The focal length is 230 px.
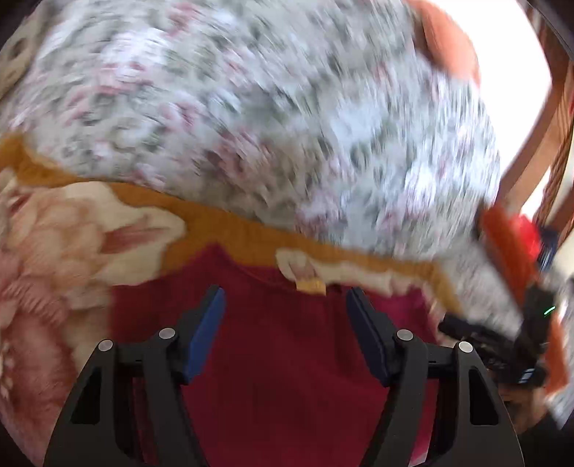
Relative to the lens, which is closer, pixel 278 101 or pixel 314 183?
pixel 278 101

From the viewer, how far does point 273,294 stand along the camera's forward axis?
0.247 m

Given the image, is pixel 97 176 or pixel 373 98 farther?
pixel 373 98

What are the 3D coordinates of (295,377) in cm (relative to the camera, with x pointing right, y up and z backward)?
(0.9, -13.5, -18.1)

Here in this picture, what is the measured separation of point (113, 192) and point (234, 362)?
263 millimetres

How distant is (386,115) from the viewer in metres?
0.349

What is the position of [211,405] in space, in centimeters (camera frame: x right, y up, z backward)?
(-5.8, -13.3, -13.1)

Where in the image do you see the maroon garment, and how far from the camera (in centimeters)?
(287, 363), 18.9 centimeters

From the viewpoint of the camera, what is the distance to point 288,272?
31.1cm

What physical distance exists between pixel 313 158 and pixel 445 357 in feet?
1.047

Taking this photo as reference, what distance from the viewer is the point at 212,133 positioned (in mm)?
279

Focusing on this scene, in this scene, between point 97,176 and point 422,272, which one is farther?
point 422,272

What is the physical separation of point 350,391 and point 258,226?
10.49 inches

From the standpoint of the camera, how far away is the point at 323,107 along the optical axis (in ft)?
1.036

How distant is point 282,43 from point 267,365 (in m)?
0.419

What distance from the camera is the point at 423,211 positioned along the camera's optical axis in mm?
446

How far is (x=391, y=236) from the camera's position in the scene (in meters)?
0.440

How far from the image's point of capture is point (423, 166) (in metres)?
0.412
